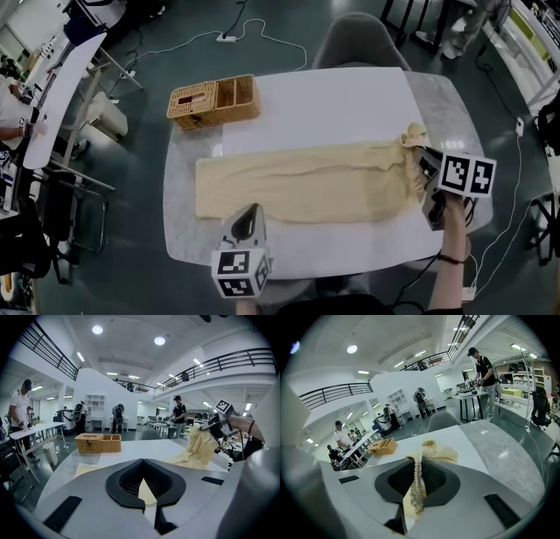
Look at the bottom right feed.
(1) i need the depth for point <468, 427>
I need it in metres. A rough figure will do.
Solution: That's 0.43 m.
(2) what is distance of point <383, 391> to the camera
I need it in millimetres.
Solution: Maybe 3570 mm.
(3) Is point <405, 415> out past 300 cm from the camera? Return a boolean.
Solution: True
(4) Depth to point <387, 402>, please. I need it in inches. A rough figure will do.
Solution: It's 144 in away.
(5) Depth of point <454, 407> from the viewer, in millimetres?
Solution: It's roughly 3166 mm from the lens.
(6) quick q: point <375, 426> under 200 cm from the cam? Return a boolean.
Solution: False
